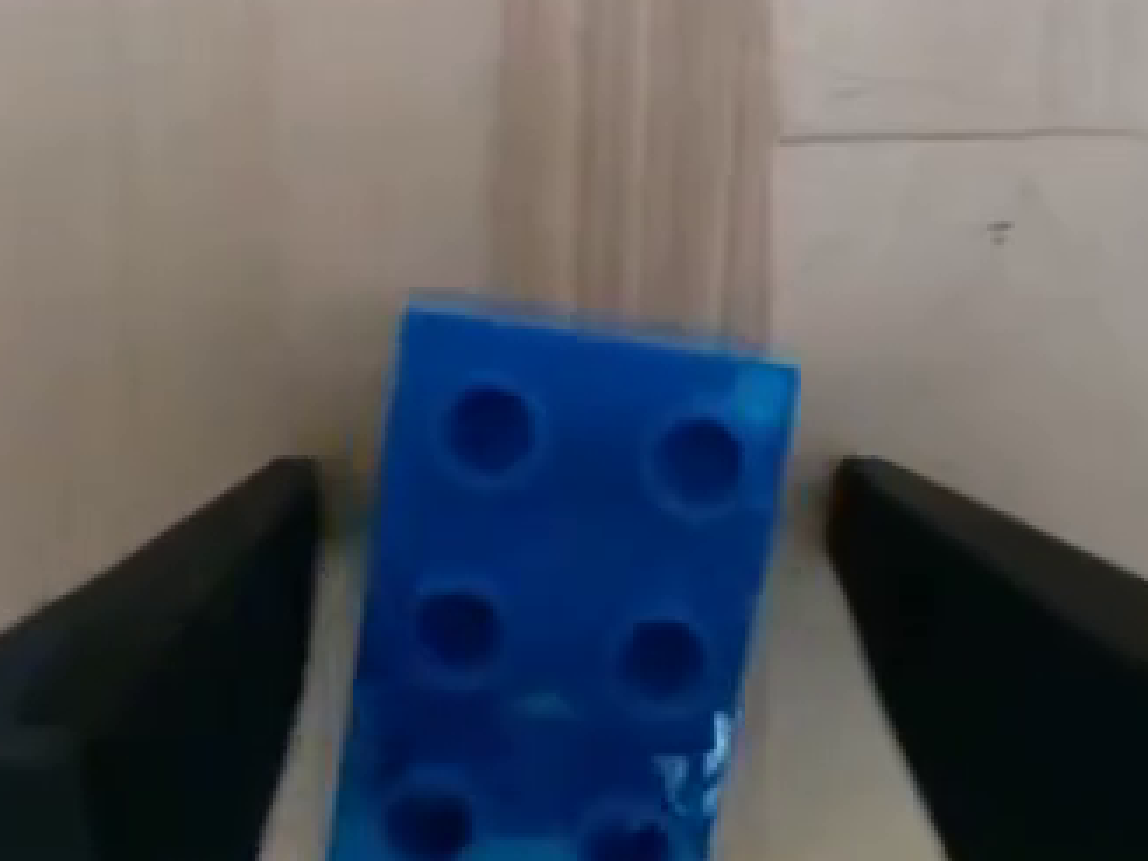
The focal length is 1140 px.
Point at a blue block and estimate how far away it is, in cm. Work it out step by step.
Pixel: (586, 442)
Endpoints: (364, 611), (744, 671)
Span in pixels = √((744 − 364)² + (671 − 611)²) = 385 px
Real span ≈ 2.9 cm
Distance = focal length × real span ÷ span in pixels = 1140 × 2.9 ÷ 385 = 8.6 cm
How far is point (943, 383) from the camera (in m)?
0.106
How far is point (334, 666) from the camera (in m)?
0.106
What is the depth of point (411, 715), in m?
0.086
